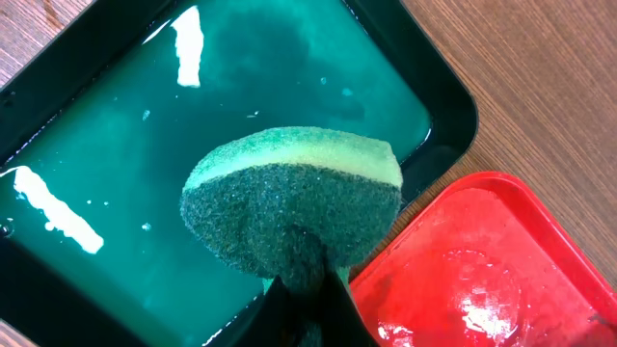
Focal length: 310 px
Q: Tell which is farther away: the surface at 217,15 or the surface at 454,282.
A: surface at 454,282
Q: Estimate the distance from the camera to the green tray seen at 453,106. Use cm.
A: 19.2
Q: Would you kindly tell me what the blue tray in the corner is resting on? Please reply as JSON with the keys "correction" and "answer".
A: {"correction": "The tray in the corner is red, not blue.", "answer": "a brown wood-grain surface"}
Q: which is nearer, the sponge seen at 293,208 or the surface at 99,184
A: sponge seen at 293,208
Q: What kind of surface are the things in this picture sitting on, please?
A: Brown wood-grain surface
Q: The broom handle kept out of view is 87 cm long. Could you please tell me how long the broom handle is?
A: The broom handle is 87 cm long.
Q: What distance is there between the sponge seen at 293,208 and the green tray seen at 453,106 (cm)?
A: 15.7
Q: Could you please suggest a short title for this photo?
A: Gripper at Work Over Trays
